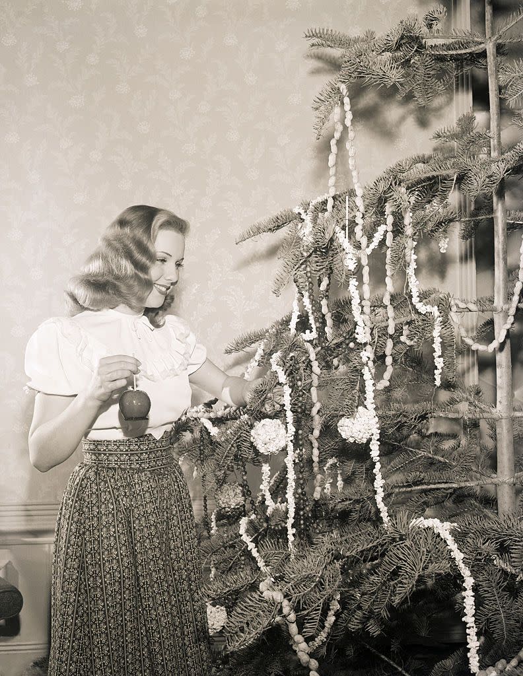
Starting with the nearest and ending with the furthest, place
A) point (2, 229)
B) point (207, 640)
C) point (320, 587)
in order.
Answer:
point (320, 587), point (207, 640), point (2, 229)

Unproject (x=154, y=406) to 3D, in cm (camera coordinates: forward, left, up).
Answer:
(147, 25, -16)

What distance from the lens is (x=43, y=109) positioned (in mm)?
1776

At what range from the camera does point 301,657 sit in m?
1.25

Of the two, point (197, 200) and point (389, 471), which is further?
point (197, 200)

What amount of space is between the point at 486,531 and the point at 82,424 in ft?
2.79

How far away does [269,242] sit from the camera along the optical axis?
1.88m

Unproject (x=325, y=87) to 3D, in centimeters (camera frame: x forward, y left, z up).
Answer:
(173, -18, 70)

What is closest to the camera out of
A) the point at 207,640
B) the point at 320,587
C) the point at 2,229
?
the point at 320,587

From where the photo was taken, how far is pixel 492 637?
4.51 ft

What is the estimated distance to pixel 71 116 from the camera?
5.86 ft

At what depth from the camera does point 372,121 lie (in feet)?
6.21

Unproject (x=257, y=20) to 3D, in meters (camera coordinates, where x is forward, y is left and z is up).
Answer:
(1.85, 0.01, 0.95)

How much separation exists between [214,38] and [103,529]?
1409 mm

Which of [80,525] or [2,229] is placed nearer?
[80,525]

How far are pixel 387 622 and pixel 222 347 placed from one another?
87cm

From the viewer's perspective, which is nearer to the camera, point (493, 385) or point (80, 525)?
point (80, 525)

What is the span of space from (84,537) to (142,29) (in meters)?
1.42

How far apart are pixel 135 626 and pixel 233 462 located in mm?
402

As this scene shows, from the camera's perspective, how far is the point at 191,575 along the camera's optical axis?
141 cm

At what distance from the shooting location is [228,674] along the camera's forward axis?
1.54 metres

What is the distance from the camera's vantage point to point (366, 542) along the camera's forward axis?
1197 millimetres

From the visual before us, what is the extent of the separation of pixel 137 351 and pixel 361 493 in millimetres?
616
